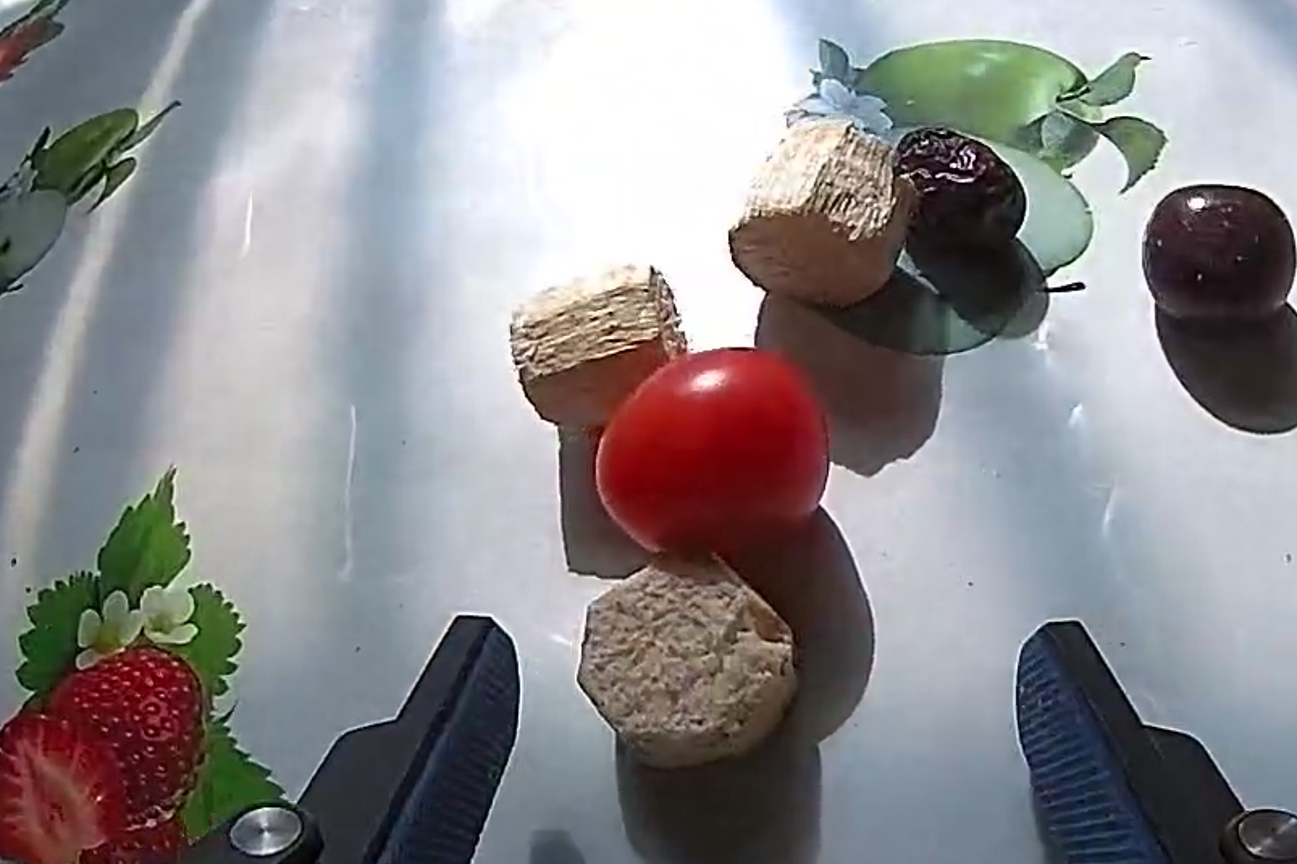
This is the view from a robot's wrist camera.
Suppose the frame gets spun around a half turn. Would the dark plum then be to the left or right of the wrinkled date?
left
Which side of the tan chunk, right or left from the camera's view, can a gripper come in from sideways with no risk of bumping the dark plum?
left
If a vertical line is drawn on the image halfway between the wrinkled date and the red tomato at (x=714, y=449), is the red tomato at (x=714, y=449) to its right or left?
left
